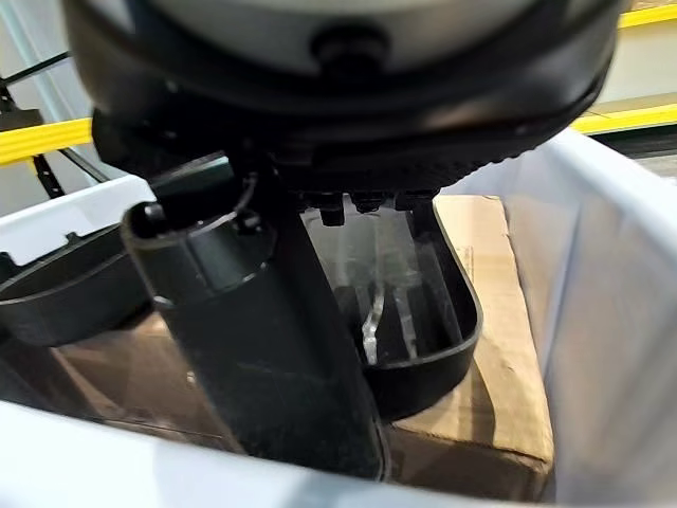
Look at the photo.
The camera is separated from the spot at <262, 469> by 63 mm.
The camera is separated from the spot at <446, 118> by 52 mm.
The camera is separated from the spot at <311, 310> by 77 mm.
The camera is separated from the spot at <135, 31> by 43 mm.
The camera is separated from the spot at <207, 369> by 71 mm.
